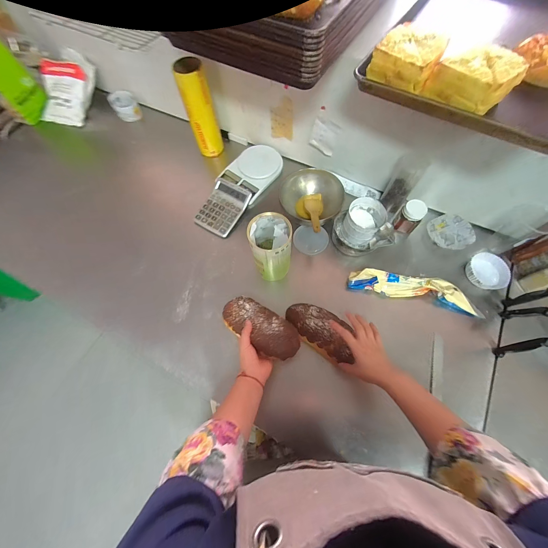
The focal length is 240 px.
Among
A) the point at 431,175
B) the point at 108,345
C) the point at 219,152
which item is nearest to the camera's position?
the point at 431,175

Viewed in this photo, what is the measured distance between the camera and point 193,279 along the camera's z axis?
0.768 meters

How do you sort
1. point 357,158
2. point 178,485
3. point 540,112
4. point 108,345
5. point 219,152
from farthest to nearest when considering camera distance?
point 108,345 > point 219,152 > point 357,158 > point 540,112 > point 178,485

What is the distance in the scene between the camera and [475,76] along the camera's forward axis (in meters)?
0.408

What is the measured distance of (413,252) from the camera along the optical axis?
0.797 meters

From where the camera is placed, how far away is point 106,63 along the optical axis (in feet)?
3.133

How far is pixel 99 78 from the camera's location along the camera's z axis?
38.80 inches

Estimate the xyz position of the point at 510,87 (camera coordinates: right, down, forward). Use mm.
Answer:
(404, -319, 416)

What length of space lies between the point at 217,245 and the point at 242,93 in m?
0.487

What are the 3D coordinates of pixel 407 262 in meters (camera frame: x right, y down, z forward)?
(0.430, -0.036, 0.783)

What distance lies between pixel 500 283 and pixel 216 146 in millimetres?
1017

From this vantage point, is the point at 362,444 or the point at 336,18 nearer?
the point at 336,18

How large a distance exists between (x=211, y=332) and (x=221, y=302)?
9.3 centimetres

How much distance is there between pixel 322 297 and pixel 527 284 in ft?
1.790

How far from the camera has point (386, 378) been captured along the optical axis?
474 millimetres

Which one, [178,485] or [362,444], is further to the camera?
[362,444]

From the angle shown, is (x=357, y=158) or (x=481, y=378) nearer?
(x=481, y=378)

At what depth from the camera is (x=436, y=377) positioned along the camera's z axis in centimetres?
60.6

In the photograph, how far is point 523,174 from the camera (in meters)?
0.581

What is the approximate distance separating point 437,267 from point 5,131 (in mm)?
1875

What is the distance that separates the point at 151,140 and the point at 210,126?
409 millimetres

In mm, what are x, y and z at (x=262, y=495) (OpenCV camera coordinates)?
(-12, 217, 239)

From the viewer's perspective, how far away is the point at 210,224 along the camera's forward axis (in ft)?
2.696
